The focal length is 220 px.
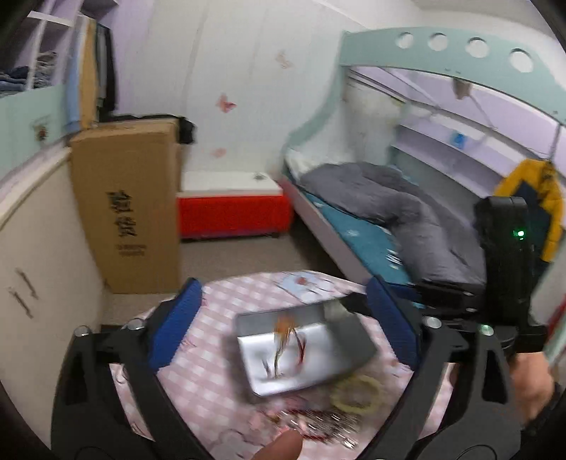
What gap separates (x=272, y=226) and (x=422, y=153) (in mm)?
1496

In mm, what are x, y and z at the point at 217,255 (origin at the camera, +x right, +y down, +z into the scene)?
(-426, 237, 1335)

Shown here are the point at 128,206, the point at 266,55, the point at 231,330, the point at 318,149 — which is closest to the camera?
the point at 231,330

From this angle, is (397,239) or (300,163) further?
(300,163)

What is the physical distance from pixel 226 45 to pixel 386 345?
5.172 feet

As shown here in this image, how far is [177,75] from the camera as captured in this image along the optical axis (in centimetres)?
102.0

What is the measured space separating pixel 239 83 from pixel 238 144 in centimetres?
43.6

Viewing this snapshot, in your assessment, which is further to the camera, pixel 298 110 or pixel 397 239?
pixel 298 110

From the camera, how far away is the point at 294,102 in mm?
1418

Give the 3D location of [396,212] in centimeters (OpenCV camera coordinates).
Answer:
(60.4, -3.4, 107.5)

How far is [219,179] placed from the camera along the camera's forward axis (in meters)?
1.378

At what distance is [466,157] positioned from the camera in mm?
1235

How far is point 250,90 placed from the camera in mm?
1265

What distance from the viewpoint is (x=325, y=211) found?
1214mm

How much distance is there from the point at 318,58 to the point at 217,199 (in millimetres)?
1225

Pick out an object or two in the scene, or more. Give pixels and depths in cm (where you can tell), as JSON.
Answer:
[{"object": "grey quilt", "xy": [389, 205], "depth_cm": 109.8}, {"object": "bunk bed", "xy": [442, 61]}]

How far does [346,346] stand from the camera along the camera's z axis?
9.53 inches

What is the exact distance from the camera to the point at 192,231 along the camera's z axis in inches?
50.47
